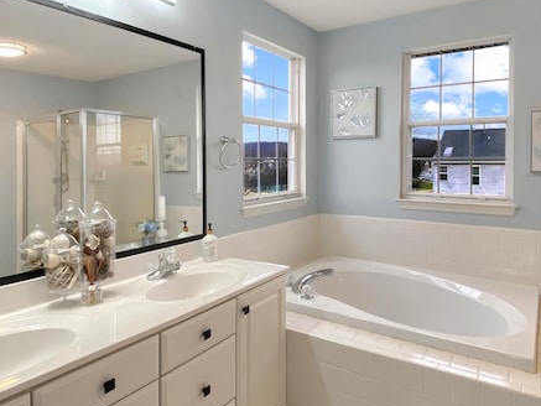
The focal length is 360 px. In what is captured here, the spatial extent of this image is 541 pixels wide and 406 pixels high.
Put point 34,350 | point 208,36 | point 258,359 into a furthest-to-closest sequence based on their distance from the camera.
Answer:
point 208,36, point 258,359, point 34,350

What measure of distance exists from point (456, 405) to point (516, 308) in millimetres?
873

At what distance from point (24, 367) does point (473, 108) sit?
2.91 metres

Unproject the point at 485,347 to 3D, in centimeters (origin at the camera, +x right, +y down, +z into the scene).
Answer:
(99, 66, 161)

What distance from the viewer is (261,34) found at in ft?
8.44

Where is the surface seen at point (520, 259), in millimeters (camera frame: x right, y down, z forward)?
(1766, 398, 2397)

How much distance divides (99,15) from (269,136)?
1.46 m

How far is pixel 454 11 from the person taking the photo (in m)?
2.47

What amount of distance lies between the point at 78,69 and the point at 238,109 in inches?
39.6

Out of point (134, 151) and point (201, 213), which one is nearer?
point (134, 151)

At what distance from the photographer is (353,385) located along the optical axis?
1.80 meters

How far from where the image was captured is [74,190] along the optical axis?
1662 millimetres

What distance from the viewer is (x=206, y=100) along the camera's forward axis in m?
2.23

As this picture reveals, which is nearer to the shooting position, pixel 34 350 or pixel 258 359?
pixel 34 350

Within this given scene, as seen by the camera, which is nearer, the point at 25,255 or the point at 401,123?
the point at 25,255

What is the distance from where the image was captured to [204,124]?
7.31 ft

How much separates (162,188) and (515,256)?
2381 mm

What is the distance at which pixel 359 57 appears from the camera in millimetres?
2964

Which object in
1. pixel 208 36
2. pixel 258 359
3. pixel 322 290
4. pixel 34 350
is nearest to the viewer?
pixel 34 350

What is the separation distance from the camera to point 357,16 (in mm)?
2772

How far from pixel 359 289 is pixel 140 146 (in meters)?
1.92

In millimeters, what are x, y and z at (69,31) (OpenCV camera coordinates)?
(-839, -734, 1611)

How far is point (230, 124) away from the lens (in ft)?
7.88
